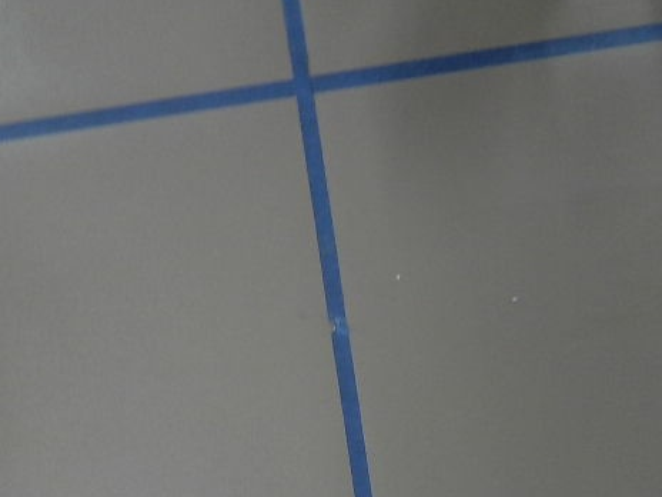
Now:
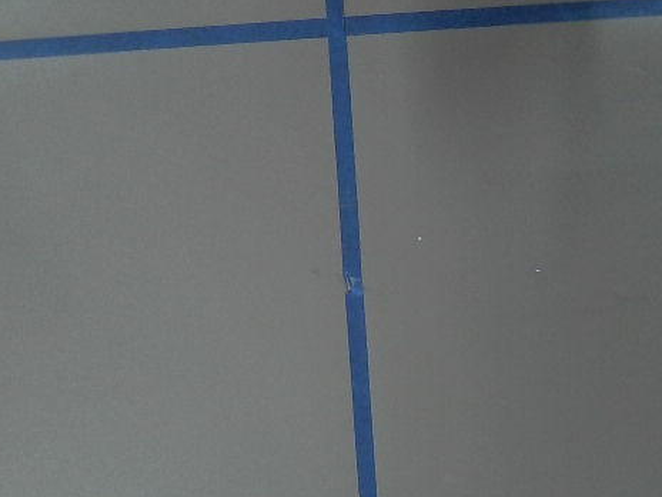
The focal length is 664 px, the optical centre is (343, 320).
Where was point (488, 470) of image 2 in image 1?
[481, 494]
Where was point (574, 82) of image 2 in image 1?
[534, 118]
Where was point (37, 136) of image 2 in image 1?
[34, 210]
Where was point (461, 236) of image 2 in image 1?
[437, 273]
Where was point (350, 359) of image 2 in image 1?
[340, 397]
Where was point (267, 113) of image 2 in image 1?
[245, 172]
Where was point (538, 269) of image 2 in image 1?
[514, 298]
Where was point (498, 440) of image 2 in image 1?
[488, 465]
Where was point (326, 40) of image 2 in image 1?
[294, 99]
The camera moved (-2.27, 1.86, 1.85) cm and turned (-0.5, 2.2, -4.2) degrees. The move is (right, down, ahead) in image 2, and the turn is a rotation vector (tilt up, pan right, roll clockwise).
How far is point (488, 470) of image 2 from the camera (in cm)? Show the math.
Match in image 1: (481, 494)
Lens distortion: small
Without the rotation = (481, 494) rotated by (0.5, -2.2, 4.2) degrees = (442, 495)
Shift in x = 442 − 488 = -46 px
Pixels from centre = 442 − 343 = 99 px
Depth = (focal length × move right − pixels from centre × move ahead) ÷ shift = (664 × (-2.27) − 99 × 1.85) ÷ (-46) = (-1507.28 − 183.15) ÷ (-46) = -1690.43 ÷ (-46) = 36.7 cm
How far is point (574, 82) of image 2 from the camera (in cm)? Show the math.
Match in image 1: (534, 118)
Lens distortion: small
Without the rotation = (534, 118) rotated by (0.5, -2.2, 4.2) degrees = (521, 127)
Shift in x = 521 − 574 = -53 px
Pixels from centre = 521 − 343 = 178 px
Depth = (focal length × move right − pixels from centre × move ahead) ÷ shift = (664 × (-2.27) − 178 × 1.85) ÷ (-53) = (-1507.28 − 329.3) ÷ (-53) = -1836.58 ÷ (-53) = 34.7 cm
